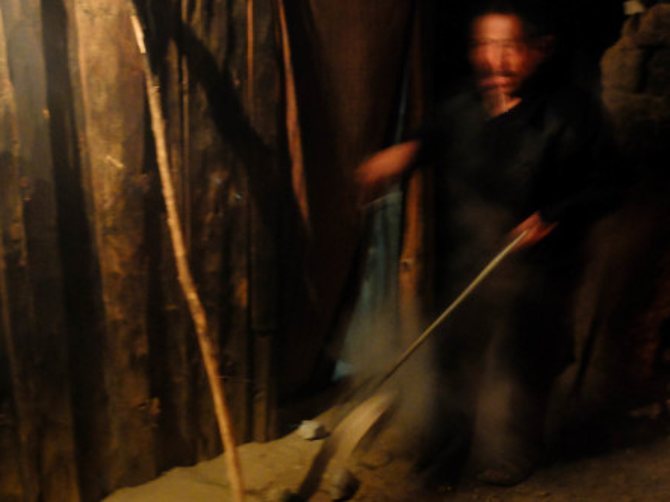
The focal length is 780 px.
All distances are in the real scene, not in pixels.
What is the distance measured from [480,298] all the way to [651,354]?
142 centimetres

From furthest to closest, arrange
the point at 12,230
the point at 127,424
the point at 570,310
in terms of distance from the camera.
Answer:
the point at 570,310, the point at 127,424, the point at 12,230

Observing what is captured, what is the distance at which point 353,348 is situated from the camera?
196 inches

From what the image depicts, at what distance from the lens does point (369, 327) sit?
4.97 meters

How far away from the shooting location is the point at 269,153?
3948 mm

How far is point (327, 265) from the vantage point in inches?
175

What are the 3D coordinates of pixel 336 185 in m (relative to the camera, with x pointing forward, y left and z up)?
(4.39, -0.01, 0.37)

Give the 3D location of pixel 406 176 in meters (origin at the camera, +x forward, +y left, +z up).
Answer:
(4.28, -0.39, 0.41)

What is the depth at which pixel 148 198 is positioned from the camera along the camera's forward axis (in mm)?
3473

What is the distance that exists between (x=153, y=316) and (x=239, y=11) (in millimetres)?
1493

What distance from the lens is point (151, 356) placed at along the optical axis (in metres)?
3.63

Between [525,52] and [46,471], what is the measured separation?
9.51 feet

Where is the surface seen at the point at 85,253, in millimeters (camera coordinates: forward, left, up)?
(3304, 1071, -10)

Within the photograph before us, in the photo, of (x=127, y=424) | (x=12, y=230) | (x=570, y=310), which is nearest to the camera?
(x=12, y=230)

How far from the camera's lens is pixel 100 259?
132 inches

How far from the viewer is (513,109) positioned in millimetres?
3845

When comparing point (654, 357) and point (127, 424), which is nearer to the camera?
point (127, 424)

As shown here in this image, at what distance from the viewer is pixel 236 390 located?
4086 millimetres

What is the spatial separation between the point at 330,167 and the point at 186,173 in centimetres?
98

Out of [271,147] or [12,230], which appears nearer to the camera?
[12,230]

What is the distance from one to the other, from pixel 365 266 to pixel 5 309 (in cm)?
227

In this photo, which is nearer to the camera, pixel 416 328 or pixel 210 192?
pixel 210 192

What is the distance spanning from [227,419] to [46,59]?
1.68 metres
